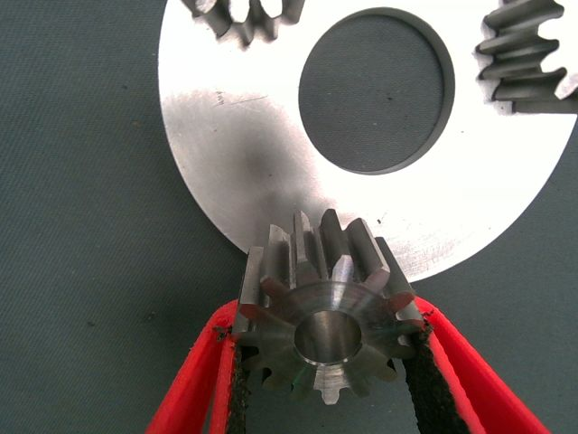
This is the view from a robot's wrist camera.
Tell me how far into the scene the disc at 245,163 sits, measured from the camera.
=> 12.1 cm
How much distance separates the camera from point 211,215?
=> 12.7 cm
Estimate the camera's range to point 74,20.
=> 11.2 cm
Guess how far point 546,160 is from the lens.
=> 12.4 cm
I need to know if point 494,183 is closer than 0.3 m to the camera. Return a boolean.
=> true
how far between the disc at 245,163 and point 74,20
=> 7.2 cm
